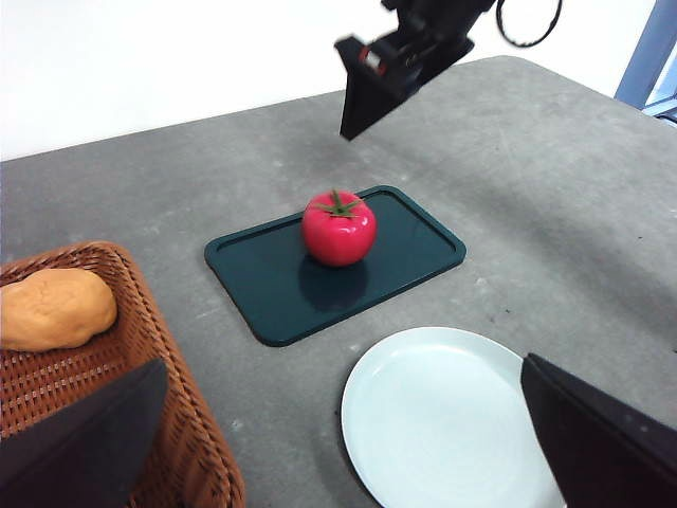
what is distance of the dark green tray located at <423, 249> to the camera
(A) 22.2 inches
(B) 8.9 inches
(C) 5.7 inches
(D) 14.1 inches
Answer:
A
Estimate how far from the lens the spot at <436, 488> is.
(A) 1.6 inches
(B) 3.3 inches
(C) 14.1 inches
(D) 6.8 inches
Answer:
C
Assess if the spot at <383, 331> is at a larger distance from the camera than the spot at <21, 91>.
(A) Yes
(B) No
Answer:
B
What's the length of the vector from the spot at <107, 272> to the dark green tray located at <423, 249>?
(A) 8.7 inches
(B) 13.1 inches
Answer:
B
